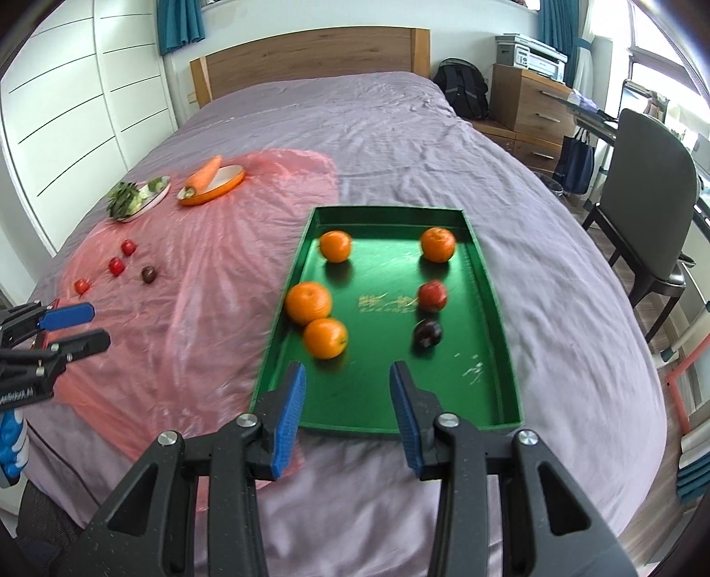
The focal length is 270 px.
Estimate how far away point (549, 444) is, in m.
0.162
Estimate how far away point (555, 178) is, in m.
1.122
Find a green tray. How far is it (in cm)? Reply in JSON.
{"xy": [373, 287], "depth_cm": 30.9}
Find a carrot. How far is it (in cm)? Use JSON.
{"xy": [195, 185], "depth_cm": 49.4}
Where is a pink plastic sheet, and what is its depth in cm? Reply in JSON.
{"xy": [181, 361], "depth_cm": 25.1}
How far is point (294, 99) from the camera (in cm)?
105.0
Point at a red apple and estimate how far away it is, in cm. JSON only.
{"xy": [432, 293], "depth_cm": 26.3}
